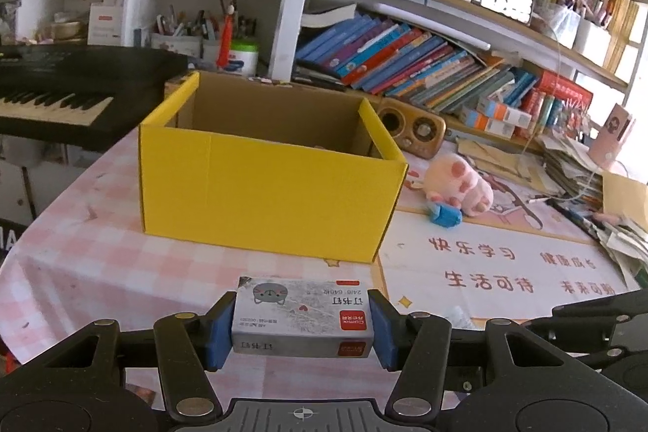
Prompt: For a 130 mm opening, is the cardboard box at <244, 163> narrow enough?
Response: No

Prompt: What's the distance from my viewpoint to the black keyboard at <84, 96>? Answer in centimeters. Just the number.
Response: 58.8

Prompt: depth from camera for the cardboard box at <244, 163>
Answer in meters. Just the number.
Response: 0.307

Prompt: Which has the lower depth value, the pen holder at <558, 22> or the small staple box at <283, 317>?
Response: small staple box

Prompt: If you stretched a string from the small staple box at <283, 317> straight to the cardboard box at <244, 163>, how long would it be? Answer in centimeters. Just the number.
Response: 20.3

